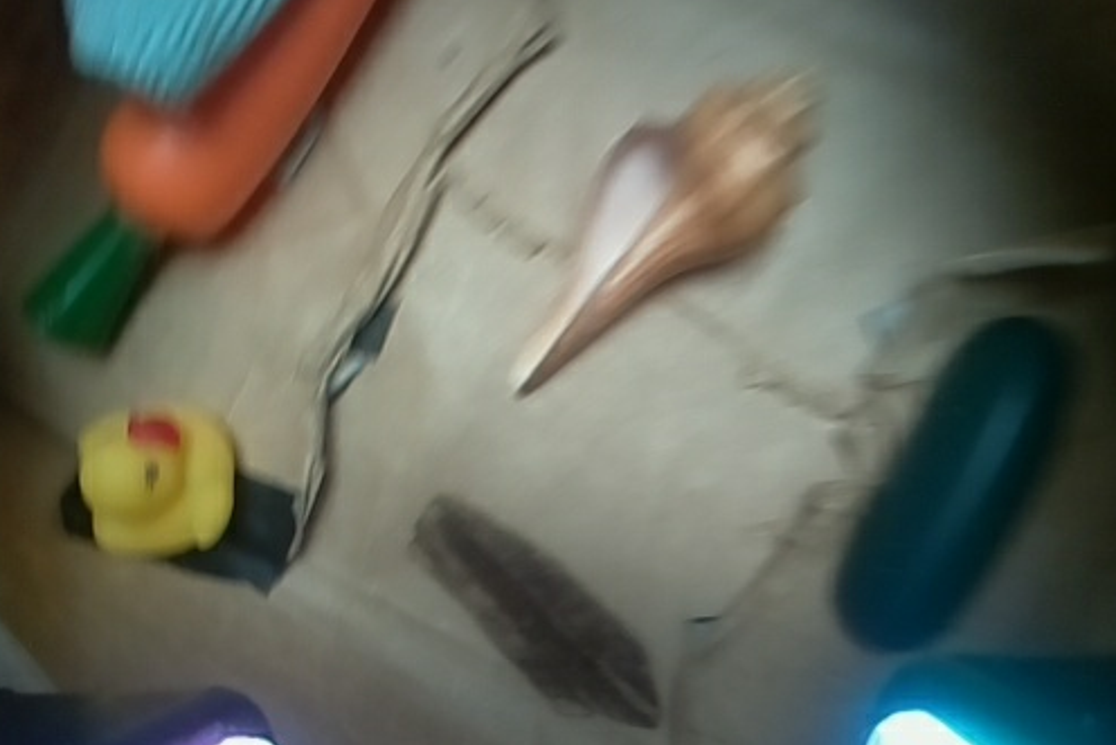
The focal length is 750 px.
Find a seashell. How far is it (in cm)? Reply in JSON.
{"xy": [680, 212], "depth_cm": 14.0}
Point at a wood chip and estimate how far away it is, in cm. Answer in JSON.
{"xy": [536, 611], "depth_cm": 16.6}
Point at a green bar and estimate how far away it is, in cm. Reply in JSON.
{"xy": [955, 480], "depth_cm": 14.0}
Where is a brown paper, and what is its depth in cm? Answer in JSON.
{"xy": [714, 462], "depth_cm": 16.4}
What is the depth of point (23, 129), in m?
0.164
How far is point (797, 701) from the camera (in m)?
0.165
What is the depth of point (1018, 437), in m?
0.137
